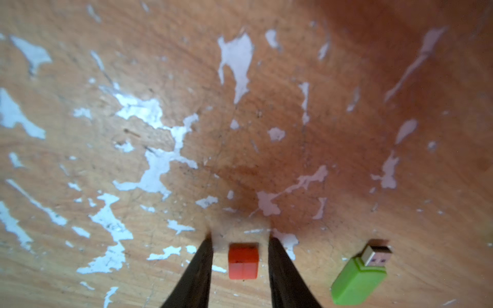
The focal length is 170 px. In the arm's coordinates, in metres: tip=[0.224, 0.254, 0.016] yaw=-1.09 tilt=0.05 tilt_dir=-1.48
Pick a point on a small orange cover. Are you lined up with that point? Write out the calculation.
Small orange cover: at (244, 251)
Going straight down, the gripper lands at: (242, 248)
Error right in the image ~ 0.000 m
Error up in the image ~ -0.004 m
Image right, in the arm's axes = (cos(yaw), sin(yaw)) = (cos(-1.09), sin(-1.09)) = (0.462, -0.887)
Image up, in the arm's axes = (-sin(yaw), cos(yaw)) = (0.887, 0.462)
Move = error right * image right + error up * image up = 0.000 * (0.462, -0.887) + (-0.004) * (0.887, 0.462) = (-0.004, -0.002) m
Target = tip + move = (0.224, 0.254) + (-0.004, -0.002) = (0.220, 0.252) m
Length of the move = sqrt((-0.004)**2 + (-0.002)**2) = 0.004 m
Lined up (within 0.02 m)? 0.004 < 0.02, so yes
